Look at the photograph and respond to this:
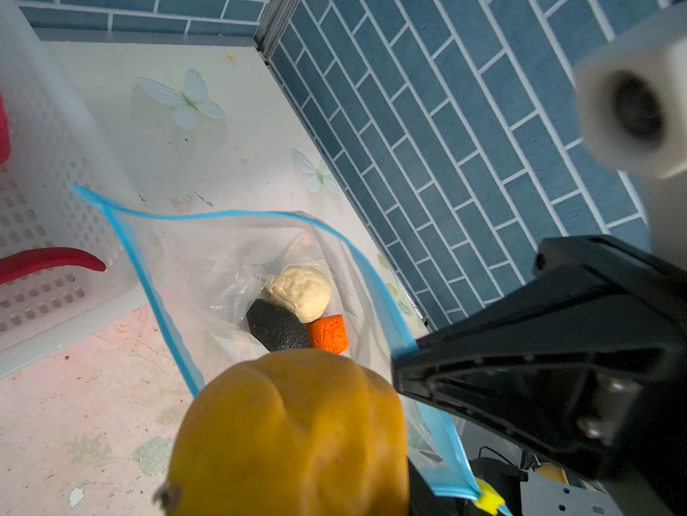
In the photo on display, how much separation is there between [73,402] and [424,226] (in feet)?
1.969

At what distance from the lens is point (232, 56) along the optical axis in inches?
20.14

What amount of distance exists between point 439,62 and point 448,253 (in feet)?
1.025

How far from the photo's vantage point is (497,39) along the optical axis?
46.5 centimetres

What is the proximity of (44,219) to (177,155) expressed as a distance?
0.166 meters

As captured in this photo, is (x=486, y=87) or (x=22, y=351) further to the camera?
(x=486, y=87)

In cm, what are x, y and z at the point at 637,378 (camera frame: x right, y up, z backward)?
(8.5, -3.3, -9.5)

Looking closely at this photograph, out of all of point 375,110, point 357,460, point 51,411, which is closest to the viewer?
point 357,460

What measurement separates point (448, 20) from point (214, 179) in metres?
0.412

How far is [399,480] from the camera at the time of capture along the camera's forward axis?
0.068 metres

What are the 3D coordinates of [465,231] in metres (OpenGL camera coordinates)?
(0.227, 0.042, -0.593)

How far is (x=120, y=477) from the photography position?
0.217 m

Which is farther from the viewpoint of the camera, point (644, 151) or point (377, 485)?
point (644, 151)

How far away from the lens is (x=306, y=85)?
0.630m

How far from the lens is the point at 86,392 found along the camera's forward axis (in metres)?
0.222

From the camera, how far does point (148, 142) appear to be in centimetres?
34.6

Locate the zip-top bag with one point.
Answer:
(216, 268)

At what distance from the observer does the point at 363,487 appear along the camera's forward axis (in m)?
0.063
